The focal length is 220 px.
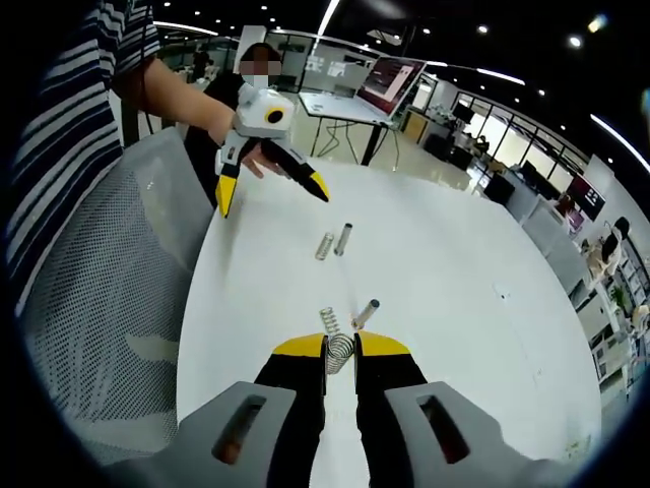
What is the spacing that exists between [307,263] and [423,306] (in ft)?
0.627

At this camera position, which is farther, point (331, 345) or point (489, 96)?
point (489, 96)

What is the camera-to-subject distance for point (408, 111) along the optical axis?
4.238 m

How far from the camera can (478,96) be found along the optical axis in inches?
149.96

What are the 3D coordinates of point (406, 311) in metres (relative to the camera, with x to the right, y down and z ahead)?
(0.107, 0.105, 0.291)

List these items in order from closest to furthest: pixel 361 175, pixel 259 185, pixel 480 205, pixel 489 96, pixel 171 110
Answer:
pixel 171 110 < pixel 259 185 < pixel 361 175 < pixel 480 205 < pixel 489 96

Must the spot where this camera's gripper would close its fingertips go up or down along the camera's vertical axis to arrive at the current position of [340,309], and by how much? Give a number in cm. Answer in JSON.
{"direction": "down", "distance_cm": 2.9}

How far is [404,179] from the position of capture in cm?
66.4

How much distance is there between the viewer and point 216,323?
8.27 inches

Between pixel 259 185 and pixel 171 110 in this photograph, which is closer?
pixel 171 110

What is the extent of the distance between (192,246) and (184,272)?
0.046 m

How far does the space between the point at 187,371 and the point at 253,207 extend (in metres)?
0.294

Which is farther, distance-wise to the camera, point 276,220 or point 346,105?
point 346,105

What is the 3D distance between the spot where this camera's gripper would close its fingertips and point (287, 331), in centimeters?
12.8

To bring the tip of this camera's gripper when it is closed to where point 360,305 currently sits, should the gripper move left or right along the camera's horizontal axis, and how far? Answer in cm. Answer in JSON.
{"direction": "right", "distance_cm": 3.1}

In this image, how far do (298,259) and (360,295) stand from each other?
0.341 ft

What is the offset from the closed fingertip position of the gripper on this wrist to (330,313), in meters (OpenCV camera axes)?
(-0.008, 0.031, 0.136)

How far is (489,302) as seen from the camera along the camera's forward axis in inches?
13.58

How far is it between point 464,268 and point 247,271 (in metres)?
0.422

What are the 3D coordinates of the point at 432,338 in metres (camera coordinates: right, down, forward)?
(0.142, 0.141, 0.265)

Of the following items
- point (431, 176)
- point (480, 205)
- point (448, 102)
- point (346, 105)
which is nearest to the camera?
point (346, 105)

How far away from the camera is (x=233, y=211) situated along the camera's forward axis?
0.352 metres

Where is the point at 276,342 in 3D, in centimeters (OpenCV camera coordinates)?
(-6.4, 11.5, 21.7)

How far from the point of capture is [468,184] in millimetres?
3530

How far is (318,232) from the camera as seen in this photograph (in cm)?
36.8

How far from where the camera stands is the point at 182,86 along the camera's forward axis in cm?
20.2

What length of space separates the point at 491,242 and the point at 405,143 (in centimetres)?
420.4
